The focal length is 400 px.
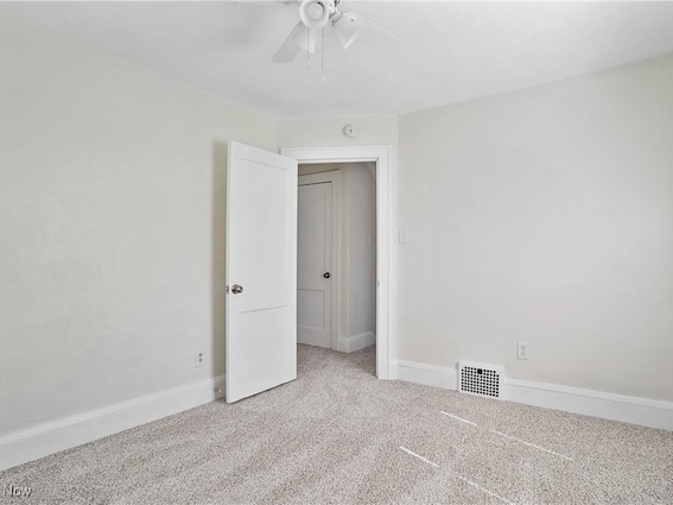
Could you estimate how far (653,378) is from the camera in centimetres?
244

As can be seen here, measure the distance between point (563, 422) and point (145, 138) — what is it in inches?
130

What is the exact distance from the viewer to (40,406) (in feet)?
7.20

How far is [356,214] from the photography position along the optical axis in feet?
15.3

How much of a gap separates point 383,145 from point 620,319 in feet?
7.26

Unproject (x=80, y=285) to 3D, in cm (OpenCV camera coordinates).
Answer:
(-148, 19, 235)

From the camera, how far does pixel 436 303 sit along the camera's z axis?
334cm

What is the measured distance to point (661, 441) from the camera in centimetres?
225

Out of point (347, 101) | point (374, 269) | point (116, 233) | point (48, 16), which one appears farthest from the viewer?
point (374, 269)

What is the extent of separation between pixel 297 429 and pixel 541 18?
2.68 meters

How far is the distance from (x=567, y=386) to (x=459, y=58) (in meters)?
2.31

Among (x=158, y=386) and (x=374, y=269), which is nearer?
(x=158, y=386)

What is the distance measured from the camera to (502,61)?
251 centimetres

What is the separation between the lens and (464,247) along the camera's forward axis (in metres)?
3.19

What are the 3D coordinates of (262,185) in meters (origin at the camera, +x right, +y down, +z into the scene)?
(-0.59, -0.54, 3.25)

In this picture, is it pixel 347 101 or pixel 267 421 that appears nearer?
pixel 267 421

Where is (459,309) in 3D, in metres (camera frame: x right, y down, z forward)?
(1.00, 0.46, 3.22)

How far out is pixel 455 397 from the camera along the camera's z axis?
9.98ft

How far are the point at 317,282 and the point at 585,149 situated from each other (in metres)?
3.09

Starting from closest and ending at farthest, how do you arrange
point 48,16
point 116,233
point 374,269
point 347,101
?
point 48,16 < point 116,233 < point 347,101 < point 374,269

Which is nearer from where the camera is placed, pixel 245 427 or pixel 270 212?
pixel 245 427

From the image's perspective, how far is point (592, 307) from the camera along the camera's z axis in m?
2.64

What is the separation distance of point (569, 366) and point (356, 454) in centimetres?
164
